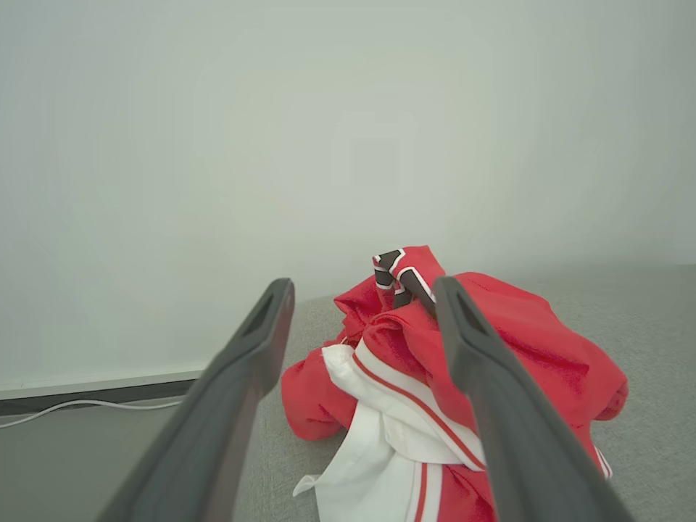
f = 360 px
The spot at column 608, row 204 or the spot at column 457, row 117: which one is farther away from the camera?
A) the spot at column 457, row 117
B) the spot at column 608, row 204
B) the spot at column 608, row 204
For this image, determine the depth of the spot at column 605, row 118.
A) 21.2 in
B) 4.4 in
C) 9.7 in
A) 21.2 in
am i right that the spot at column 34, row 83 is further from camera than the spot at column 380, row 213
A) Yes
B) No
B) No
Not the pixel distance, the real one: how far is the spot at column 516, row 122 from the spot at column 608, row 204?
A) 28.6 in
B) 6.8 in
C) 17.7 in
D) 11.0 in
D) 11.0 in
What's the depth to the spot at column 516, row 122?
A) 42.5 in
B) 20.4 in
B) 20.4 in
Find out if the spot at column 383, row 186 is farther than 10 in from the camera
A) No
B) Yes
B) Yes
